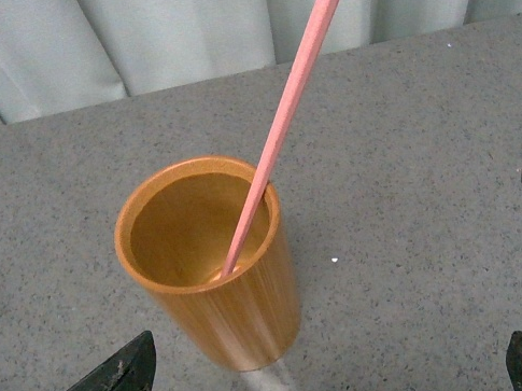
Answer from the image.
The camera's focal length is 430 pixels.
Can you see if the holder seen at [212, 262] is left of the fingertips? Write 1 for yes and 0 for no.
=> 1
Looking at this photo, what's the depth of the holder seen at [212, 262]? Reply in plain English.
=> It's about 28.2 cm away.
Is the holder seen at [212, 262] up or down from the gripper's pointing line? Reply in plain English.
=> Go down.
